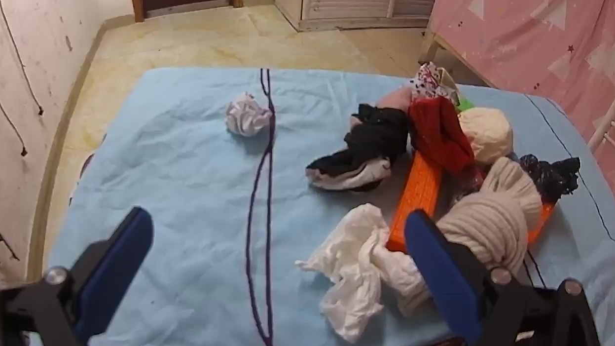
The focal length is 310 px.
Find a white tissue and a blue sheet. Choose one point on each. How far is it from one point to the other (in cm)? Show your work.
White tissue: at (246, 118), depth: about 23.5 cm
Blue sheet: at (169, 158), depth: about 22.7 cm
Gap in the image plane: about 6.8 cm
Depth gap = 23.5 - 22.7 = 0.8 cm
Straight-line distance = sqrt(gap in the image plane^2 + depth gap^2) = sqrt(6.8^2 + 0.8^2) = 6.8 cm
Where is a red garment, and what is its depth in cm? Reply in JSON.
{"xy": [438, 135], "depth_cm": 18.0}
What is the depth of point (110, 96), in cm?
148.2
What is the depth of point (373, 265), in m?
0.144
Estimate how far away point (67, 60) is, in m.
1.370
